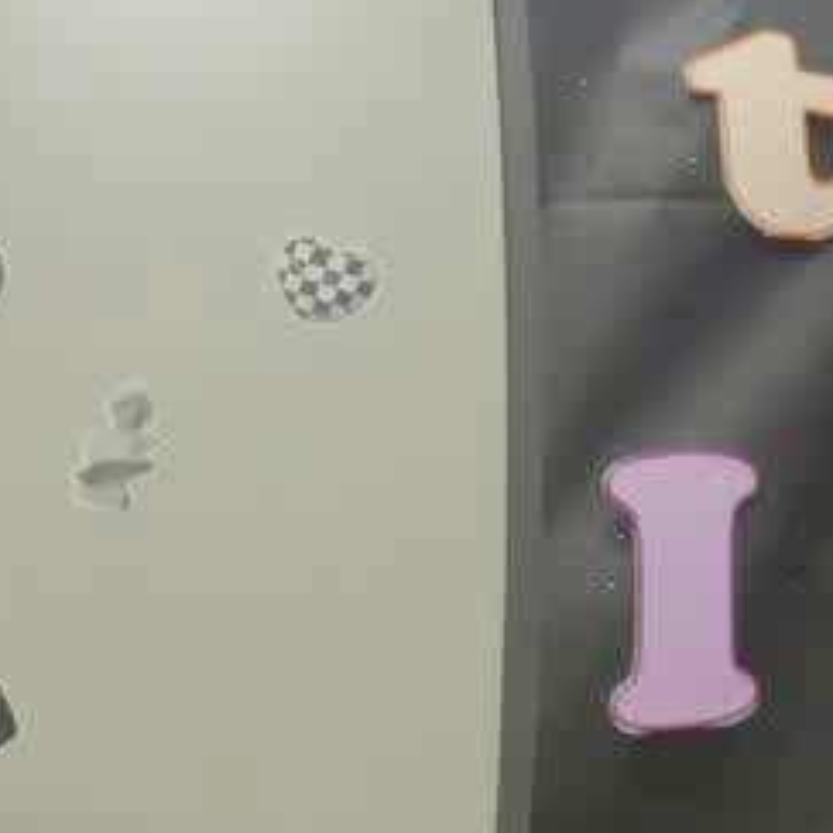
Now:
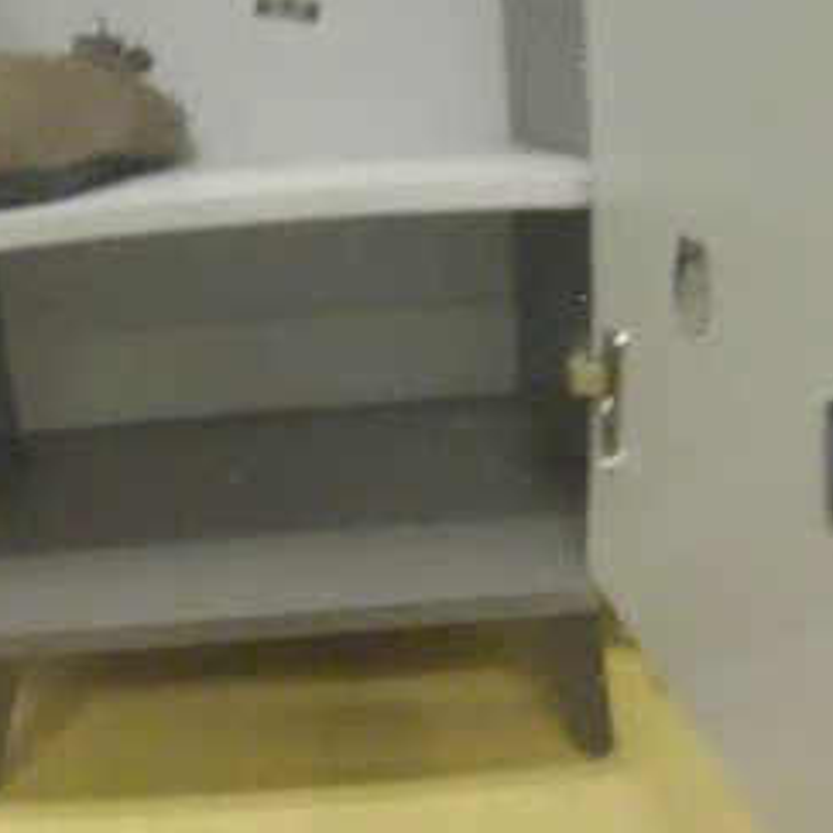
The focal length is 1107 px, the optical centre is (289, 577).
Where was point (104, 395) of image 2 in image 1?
out of view
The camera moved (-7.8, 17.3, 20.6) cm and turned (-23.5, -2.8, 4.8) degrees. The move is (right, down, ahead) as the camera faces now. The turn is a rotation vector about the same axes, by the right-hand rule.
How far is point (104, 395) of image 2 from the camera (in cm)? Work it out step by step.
Same point in image 1: out of view, so can't triangulate
Depth ≈ 74.0 cm
